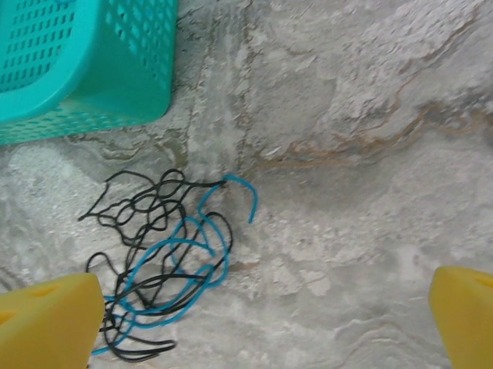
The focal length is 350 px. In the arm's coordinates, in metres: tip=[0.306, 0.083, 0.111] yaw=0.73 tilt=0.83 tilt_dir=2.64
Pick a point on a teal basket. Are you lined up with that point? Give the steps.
Teal basket: at (76, 15)
Going straight down, the gripper lands at: (329, 278)
Error right in the image ≈ -0.070 m
Error up in the image ≈ 0.099 m
Image right, in the arm's axes = (cos(yaw), sin(yaw)) = (cos(0.73), sin(0.73)) = (0.745, 0.667)
Image up, in the arm's axes = (-sin(yaw), cos(yaw)) = (-0.667, 0.745)
Move = error right × image right + error up × image up = -0.070 × (0.745, 0.667) + 0.099 × (-0.667, 0.745) = (-0.118, 0.027) m
Target = tip + move = (0.306, 0.083) + (-0.118, 0.027) = (0.188, 0.110) m
Length of the move = √((-0.118)² + 0.027²) = 0.121 m
Lined up (within 0.02 m)? 0.121 ≥ 0.02, so no
